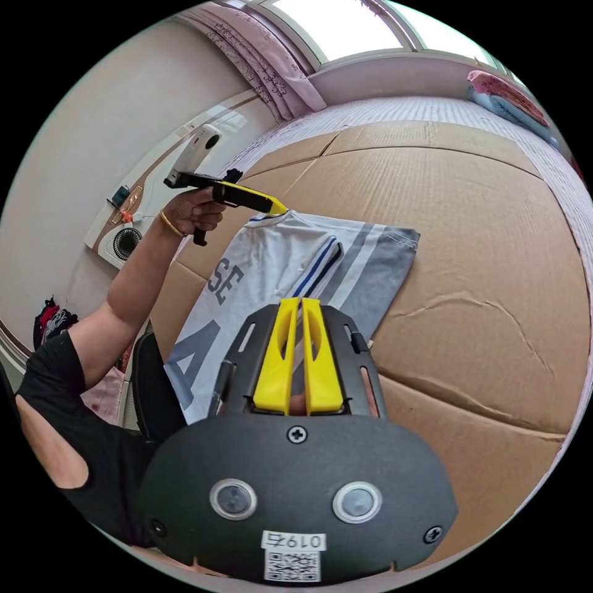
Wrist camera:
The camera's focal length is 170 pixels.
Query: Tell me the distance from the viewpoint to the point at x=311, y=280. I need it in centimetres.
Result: The depth is 30 cm.
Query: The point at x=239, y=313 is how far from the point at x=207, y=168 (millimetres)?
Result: Around 2187 mm, point to point.
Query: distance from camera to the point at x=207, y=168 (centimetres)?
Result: Somewhere near 154 cm.
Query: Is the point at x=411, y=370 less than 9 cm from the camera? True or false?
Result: false
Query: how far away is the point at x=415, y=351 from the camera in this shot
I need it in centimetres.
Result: The camera is 19 cm from the point at x=415, y=351.
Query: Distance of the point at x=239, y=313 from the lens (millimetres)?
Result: It's 389 mm away.
